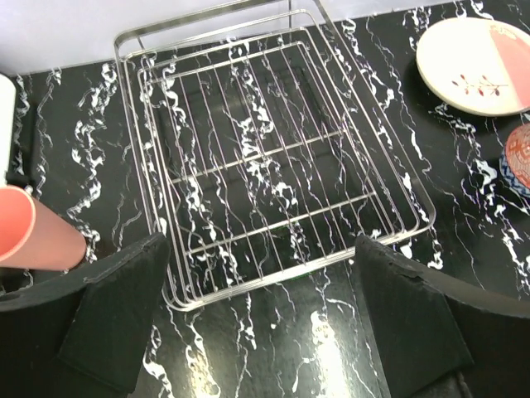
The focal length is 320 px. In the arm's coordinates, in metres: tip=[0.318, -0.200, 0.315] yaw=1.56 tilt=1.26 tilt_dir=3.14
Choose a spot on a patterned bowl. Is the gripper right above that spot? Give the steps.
Patterned bowl: at (514, 162)
Where the gripper would land: (267, 304)
Gap right in the image: about 0.327 m
Gap up in the image: about 0.177 m
Image right, in the arm's axes = (cos(yaw), sin(yaw)) = (cos(1.56), sin(1.56)) = (0.011, 1.000)
Image up, in the arm's axes = (-sin(yaw), cos(yaw)) = (-1.000, 0.011)
Move = gap right * image right + gap up * image up = 0.327 * (0.011, 1.000) + 0.177 * (-1.000, 0.011) = (-0.173, 0.329) m
New position = tip + move = (0.318, -0.200) + (-0.173, 0.329) = (0.145, 0.129) m
Distance to move = sqrt((-0.173)^2 + 0.329^2) = 0.372 m
Lined up (within 0.02 m)? 0.372 >= 0.02, so no
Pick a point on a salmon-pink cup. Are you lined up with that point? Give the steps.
Salmon-pink cup: at (37, 240)
Where the gripper would land: (267, 304)
Gap right in the image: about -0.253 m
Gap up in the image: about 0.054 m
Image right, in the arm's axes = (cos(yaw), sin(yaw)) = (cos(1.56), sin(1.56)) = (0.011, 1.000)
Image up, in the arm's axes = (-sin(yaw), cos(yaw)) = (-1.000, 0.011)
Move = gap right * image right + gap up * image up = -0.253 * (0.011, 1.000) + 0.054 * (-1.000, 0.011) = (-0.057, -0.252) m
New position = tip + move = (0.318, -0.200) + (-0.057, -0.252) = (0.261, -0.452) m
Distance to move = sqrt((-0.057)^2 + (-0.252)^2) = 0.258 m
Lined up (within 0.02 m)? 0.258 >= 0.02, so no
